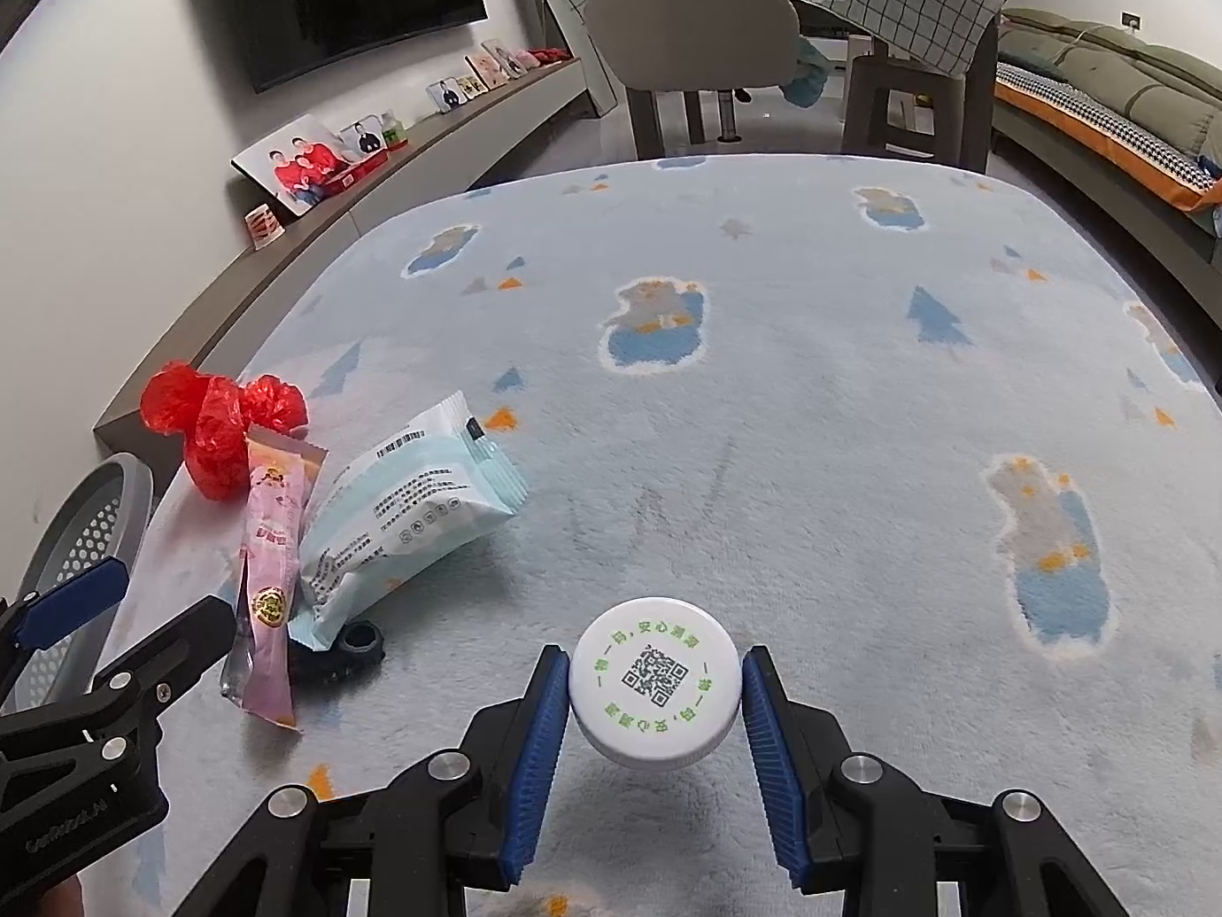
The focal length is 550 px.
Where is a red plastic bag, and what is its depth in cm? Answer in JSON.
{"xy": [205, 408], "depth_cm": 21.4}
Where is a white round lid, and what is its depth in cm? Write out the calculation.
Location: (653, 685)
Endpoints: (655, 597), (655, 769)
Span in pixels = 769 - 597 = 172 px
Actual span: about 3.8 cm
Distance from the camera = focal length * actual span / span in pixels = 550 * 3.8 / 172 = 12.2 cm
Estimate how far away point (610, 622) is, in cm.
12.1
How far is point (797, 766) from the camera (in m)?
0.077
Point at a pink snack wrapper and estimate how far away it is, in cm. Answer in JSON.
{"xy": [284, 465], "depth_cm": 19.2}
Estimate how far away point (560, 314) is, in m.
0.282
